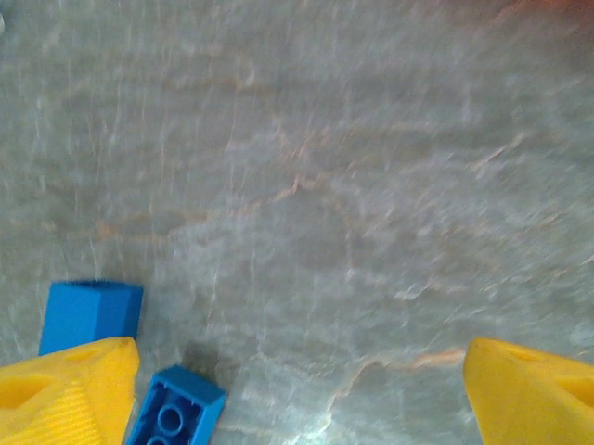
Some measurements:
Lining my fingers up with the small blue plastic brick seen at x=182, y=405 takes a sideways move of 6 centimetres left.
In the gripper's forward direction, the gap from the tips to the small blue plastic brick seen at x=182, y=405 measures 5 centimetres.
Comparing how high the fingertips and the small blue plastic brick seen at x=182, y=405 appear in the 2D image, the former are higher.
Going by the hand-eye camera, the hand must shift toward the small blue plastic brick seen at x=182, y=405 down.
